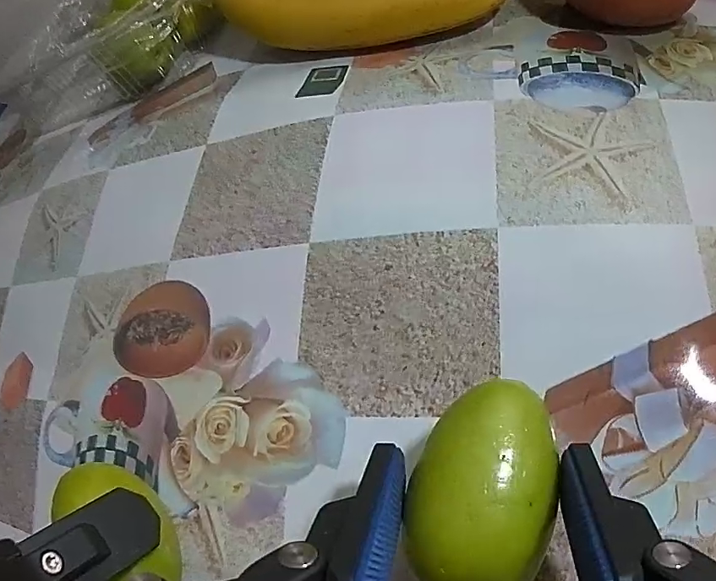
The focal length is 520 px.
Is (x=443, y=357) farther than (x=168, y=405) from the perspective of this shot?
No

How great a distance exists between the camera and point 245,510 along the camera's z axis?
0.153m

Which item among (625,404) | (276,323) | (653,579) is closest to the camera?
(653,579)

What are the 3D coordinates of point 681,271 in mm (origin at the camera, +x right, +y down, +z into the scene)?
(99, -7, 137)

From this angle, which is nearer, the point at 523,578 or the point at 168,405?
the point at 523,578

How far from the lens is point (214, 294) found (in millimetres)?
193

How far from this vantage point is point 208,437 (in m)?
0.168

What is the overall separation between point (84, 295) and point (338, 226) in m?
0.131

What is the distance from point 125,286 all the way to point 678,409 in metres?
0.216

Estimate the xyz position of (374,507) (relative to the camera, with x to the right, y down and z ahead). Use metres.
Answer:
(0.002, 0.041, 0.093)

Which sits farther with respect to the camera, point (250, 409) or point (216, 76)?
point (216, 76)

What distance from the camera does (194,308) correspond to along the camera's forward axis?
19.3 cm

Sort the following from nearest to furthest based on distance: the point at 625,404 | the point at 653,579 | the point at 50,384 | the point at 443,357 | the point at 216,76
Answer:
1. the point at 653,579
2. the point at 625,404
3. the point at 443,357
4. the point at 50,384
5. the point at 216,76

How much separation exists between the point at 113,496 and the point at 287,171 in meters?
0.137

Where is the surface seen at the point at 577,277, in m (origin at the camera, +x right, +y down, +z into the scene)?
(0.067, -0.005, 0.148)

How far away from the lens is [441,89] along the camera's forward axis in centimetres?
20.1

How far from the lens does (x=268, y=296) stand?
183 mm

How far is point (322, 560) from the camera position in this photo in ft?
0.257

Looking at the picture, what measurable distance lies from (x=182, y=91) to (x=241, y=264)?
0.144m

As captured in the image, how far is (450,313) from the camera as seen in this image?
157 millimetres

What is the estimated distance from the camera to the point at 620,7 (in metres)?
0.178

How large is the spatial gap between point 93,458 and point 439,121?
0.191 meters

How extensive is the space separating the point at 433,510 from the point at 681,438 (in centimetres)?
7.4
